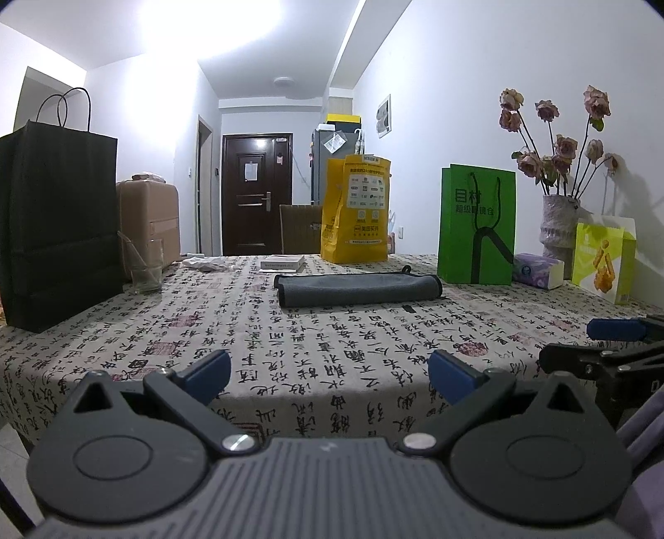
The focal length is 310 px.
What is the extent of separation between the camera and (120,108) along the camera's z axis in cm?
232.7

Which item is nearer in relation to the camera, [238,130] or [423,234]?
[423,234]

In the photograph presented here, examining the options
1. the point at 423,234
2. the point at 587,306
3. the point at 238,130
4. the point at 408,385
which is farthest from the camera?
the point at 238,130

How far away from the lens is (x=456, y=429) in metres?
0.062

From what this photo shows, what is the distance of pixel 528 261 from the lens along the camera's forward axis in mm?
638

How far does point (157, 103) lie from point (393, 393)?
3.383 m

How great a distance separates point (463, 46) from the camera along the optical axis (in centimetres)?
115.3

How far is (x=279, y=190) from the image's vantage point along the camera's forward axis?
188.69 inches

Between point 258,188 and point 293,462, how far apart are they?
503.9 cm

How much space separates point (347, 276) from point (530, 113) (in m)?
0.972

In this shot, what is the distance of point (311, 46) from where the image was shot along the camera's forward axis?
2.682 meters

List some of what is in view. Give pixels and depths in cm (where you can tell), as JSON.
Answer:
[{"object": "glass", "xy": [145, 265]}, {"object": "calligraphy-print cloth", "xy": [332, 332], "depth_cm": 39.7}, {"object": "white box", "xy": [282, 262], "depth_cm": 75.9}, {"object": "black paper bag", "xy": [58, 224]}, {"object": "green bag", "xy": [477, 226], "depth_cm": 63.0}, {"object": "tissue pack", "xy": [538, 270], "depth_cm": 60.9}]

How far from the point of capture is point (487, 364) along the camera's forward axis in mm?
299

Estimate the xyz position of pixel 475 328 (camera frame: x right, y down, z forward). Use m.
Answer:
(0.205, 0.072, 0.401)

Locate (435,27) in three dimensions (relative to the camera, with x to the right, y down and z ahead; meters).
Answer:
(0.646, -1.548, 1.370)

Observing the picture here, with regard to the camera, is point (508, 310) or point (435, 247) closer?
point (508, 310)

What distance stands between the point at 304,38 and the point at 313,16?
0.435 meters

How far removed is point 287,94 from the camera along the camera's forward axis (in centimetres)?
414.7
